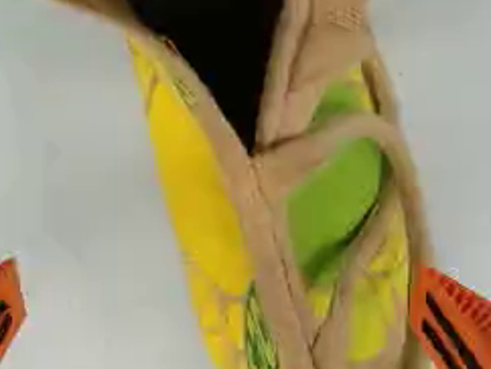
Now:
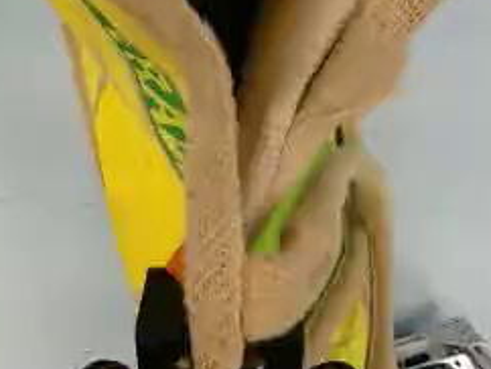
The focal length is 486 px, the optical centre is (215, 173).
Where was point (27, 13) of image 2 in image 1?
[104, 231]
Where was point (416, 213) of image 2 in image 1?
out of view
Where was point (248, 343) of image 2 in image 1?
moved
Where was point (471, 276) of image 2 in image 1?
out of view
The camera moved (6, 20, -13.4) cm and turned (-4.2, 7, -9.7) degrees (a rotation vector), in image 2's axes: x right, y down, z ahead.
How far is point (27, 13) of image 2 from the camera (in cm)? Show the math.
In image 1: (104, 231)
Lens distortion: small
With the camera's turn undone = (104, 231) rotated by (4.2, -7, 9.7) degrees = (35, 171)
Parallax in y = 171 - 13 = 158 px
Pixels from centre = 171 - 173 = -2 px
Depth = (focal length * move down - pixels from centre * move ahead) / parallax = (486 * 20 - (-2) * (-13.4)) / 158 = (9720 - 26.8) / 158 = 9693.2 / 158 = 61.3 cm
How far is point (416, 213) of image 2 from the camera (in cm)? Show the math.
In image 1: out of view, so can't triangulate
Depth ≈ 65.8 cm
